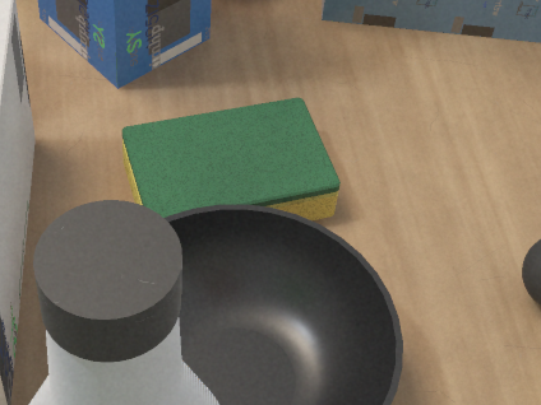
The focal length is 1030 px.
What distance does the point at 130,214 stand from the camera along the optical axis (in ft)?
0.729

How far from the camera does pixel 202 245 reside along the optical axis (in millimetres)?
470

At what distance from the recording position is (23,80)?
1.600 ft

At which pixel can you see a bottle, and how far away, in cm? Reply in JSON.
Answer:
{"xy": [118, 395], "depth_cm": 23.1}

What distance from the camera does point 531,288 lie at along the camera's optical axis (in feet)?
1.571

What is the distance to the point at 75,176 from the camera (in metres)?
0.522

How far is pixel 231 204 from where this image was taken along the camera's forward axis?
1.523 ft

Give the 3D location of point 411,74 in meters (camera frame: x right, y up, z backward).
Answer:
(0.081, 0.074, -0.587)

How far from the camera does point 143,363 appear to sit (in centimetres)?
22.5

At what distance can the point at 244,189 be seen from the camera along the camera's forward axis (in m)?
0.491
